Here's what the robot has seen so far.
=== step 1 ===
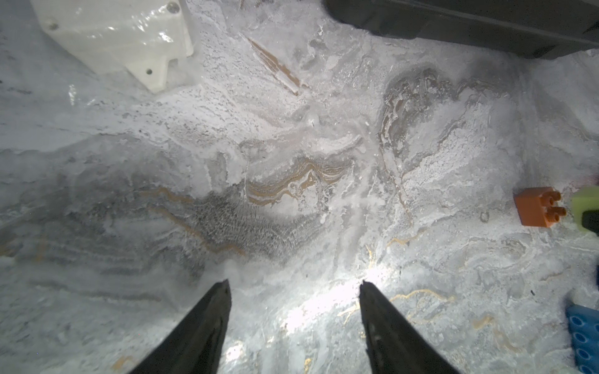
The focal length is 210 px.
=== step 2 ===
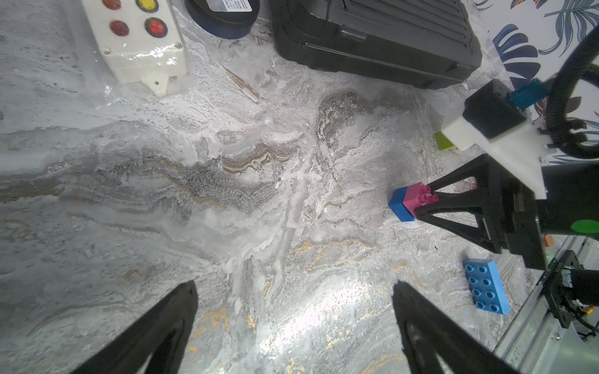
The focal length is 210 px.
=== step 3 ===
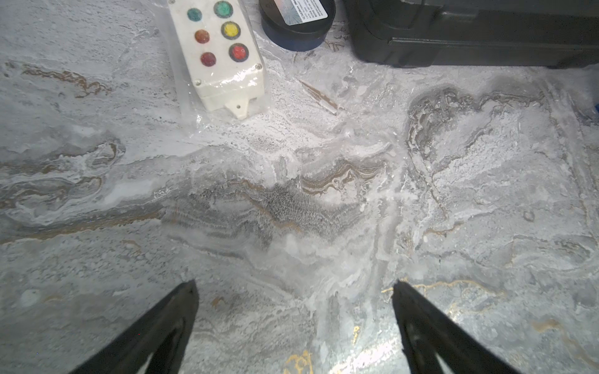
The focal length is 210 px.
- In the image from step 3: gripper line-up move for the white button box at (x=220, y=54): Left: 2.4 in; up: 3.7 in.
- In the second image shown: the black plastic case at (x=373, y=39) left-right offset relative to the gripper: Right: 3.6 in.
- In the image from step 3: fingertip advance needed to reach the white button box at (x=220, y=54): 5.1 in.
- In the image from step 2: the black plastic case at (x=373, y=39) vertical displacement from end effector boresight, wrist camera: Up: 4.4 in.
